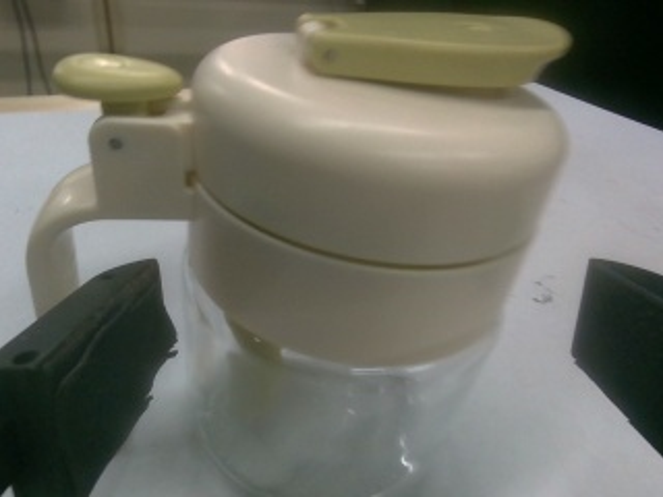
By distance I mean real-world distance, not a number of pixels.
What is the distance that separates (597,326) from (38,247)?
0.361 ft

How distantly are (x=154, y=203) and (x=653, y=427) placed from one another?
95 mm

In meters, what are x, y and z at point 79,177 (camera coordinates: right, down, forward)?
(-0.051, -0.014, 0.090)

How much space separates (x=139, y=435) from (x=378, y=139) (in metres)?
0.127

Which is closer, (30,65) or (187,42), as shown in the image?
(30,65)

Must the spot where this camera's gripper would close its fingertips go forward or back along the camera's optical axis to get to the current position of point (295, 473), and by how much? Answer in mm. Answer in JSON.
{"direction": "forward", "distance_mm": 29}

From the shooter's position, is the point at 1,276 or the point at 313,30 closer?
the point at 313,30

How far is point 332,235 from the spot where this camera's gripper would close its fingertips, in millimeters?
41

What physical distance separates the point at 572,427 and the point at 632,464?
0.022 metres

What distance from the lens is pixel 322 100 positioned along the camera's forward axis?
0.246 ft

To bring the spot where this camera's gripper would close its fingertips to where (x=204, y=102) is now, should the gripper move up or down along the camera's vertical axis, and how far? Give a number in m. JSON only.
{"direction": "up", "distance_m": 0.034}

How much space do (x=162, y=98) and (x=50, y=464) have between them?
6.4cm

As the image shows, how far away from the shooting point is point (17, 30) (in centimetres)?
113.9

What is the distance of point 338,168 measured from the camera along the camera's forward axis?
0.070 meters

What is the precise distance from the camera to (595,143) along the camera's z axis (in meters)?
0.458

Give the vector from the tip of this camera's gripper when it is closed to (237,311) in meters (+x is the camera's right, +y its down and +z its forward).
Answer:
(-0.027, 0.006, -0.021)

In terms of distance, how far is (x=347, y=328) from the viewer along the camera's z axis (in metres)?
0.085

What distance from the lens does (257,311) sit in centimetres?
9.0

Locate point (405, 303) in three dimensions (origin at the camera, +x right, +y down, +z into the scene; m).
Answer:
(0.013, 0.010, 0.082)

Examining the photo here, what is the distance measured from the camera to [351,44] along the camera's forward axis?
80 mm

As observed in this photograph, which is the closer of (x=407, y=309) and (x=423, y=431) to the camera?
(x=407, y=309)

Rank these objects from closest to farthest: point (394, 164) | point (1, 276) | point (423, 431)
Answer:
point (394, 164), point (423, 431), point (1, 276)

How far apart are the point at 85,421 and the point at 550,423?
0.167 m

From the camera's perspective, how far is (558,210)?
322 mm

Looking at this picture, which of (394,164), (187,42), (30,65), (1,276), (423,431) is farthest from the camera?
(187,42)

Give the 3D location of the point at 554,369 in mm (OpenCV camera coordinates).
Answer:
(97, 53, 196)

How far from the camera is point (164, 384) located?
160 mm
